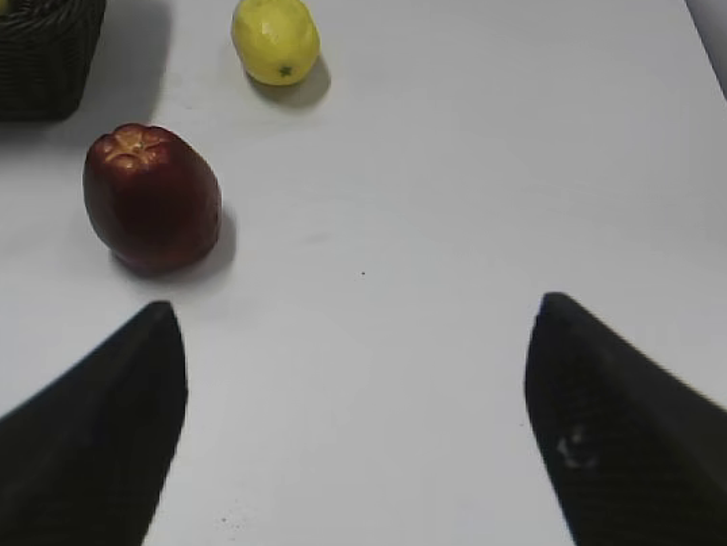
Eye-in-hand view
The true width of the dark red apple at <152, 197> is 69 millimeters.
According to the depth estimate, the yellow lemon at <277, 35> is 438 millimeters from the camera.
